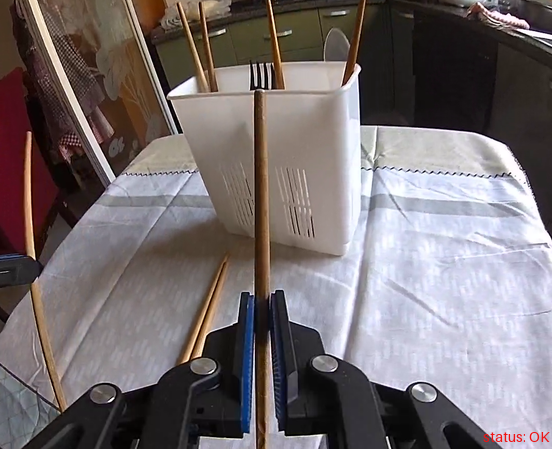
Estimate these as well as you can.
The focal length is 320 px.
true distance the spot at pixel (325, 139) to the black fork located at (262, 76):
0.09 meters
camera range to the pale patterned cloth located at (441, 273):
0.25 meters
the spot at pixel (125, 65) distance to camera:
1.14 meters
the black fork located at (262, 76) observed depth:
0.25 meters
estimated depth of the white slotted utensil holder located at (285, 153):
0.23 meters
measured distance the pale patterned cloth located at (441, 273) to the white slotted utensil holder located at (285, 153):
0.17 meters
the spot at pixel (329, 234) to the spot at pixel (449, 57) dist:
1.18 meters
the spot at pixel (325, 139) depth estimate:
0.20 meters
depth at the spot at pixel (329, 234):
0.27 meters
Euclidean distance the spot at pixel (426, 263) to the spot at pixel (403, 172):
0.14 meters
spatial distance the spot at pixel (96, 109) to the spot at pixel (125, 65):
0.28 meters
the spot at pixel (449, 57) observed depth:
1.00 meters
